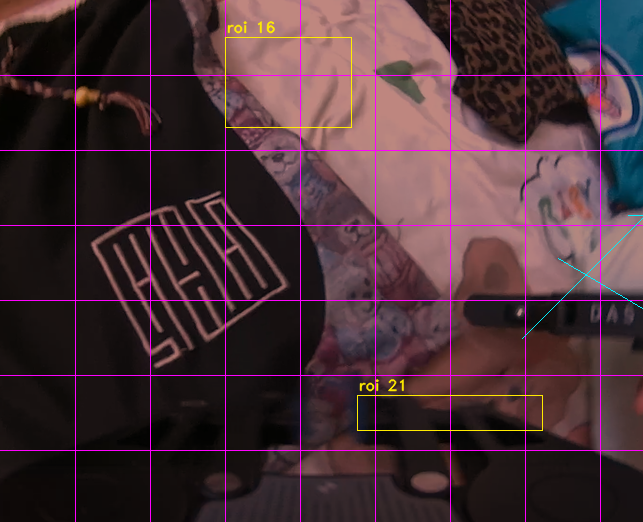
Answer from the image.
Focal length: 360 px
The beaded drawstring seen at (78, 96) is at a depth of 20cm.
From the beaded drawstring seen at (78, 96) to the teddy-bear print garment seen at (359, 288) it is 26cm.
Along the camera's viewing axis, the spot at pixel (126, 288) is 20cm out.
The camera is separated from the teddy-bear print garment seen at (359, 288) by 24cm.
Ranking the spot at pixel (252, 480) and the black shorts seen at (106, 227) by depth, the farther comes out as the black shorts seen at (106, 227).
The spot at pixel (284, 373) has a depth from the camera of 21cm.
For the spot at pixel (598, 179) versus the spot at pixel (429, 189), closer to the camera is the spot at pixel (429, 189).
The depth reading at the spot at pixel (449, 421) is 8cm.
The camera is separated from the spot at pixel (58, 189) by 20cm.
